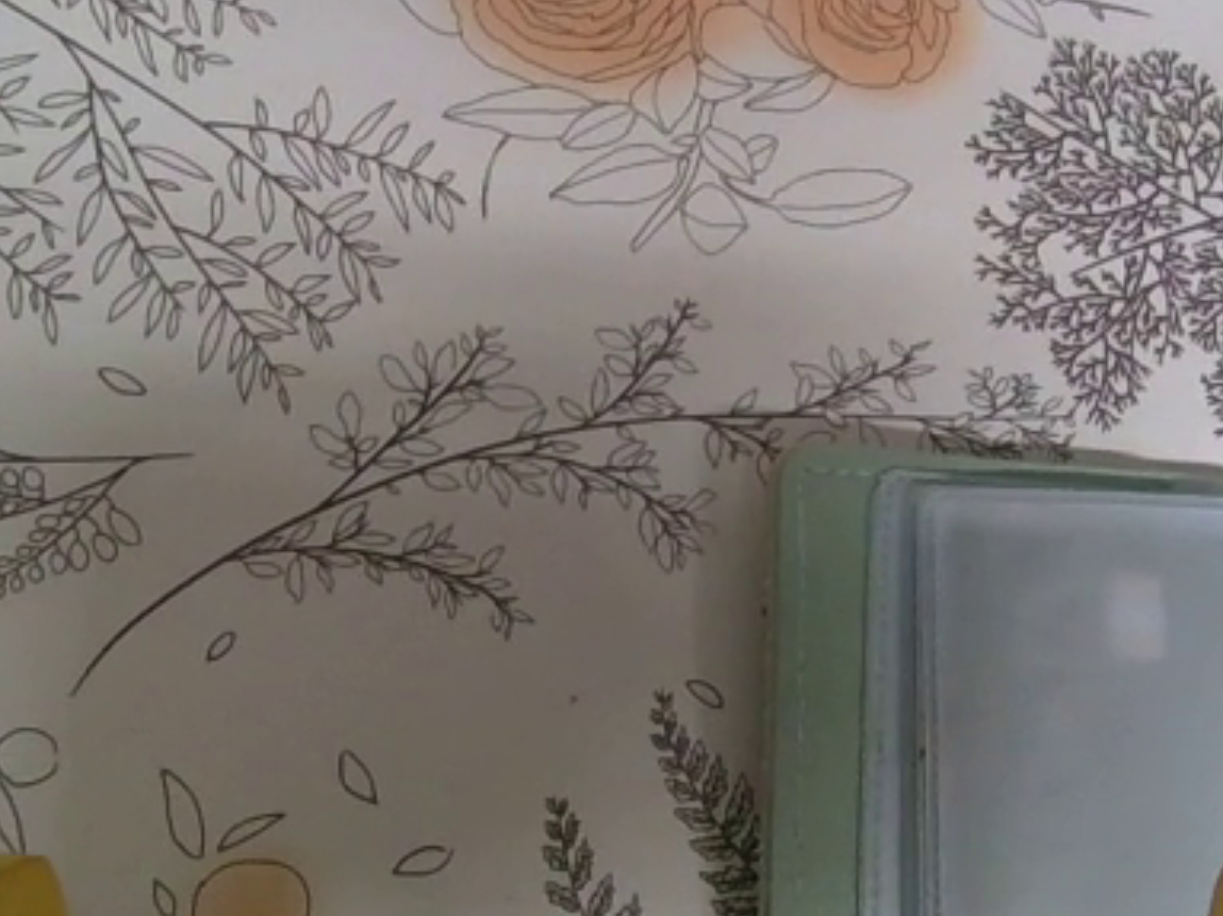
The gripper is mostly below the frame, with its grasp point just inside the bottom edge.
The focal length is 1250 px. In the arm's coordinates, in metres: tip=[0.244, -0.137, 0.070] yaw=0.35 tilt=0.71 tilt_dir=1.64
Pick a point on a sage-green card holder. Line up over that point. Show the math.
Sage-green card holder: pixel (1068, 687)
Going straight down, the gripper lands at: (572, 845)
Error right in the picture ≈ 0.061 m
Error up in the picture ≈ 0.017 m
Picture right, in the arm's axes = (cos(yaw), sin(yaw)) = (cos(0.35), sin(0.35)) = (0.939, 0.343)
Picture up, in the arm's axes = (-sin(yaw), cos(yaw)) = (-0.343, 0.939)
Move = error right × picture right + error up × picture up = 0.061 × (0.939, 0.343) + 0.017 × (-0.343, 0.939) = (0.051, 0.037) m
New position = tip + move = (0.244, -0.137) + (0.051, 0.037) = (0.295, -0.100) m
Distance to move = √(0.051² + 0.037²) = 0.063 m
Lined up before the move (within 0.02 m)? 0.063 ≥ 0.02, so no
